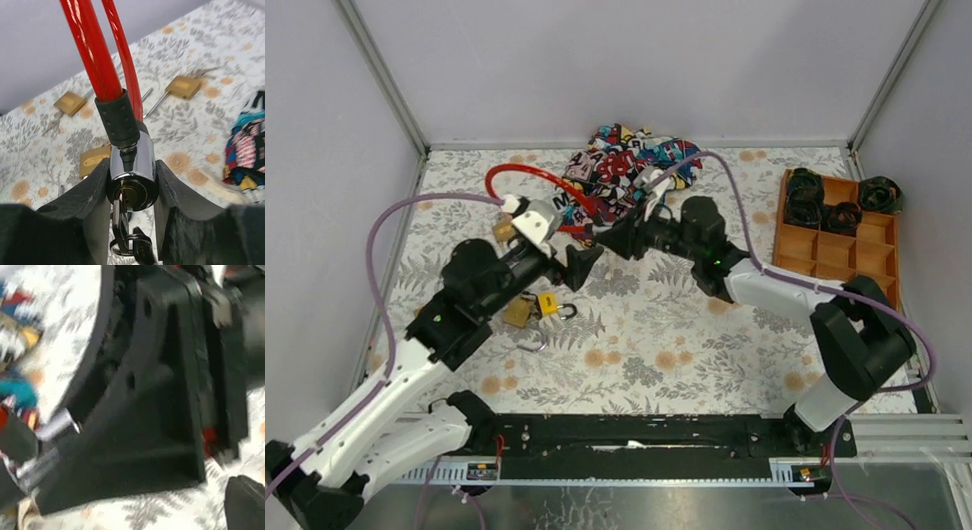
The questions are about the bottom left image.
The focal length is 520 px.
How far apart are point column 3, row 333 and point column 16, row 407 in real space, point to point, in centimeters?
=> Approx. 9.7 centimeters.
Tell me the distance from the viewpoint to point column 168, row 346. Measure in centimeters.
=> Approx. 20.9 centimeters.
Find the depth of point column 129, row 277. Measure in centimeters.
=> Approx. 23.7 centimeters.
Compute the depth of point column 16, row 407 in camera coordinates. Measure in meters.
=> Approx. 0.519 meters.
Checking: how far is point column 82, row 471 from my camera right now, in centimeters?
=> Approx. 23.6 centimeters.
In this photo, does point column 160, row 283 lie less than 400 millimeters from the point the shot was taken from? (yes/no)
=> Yes.
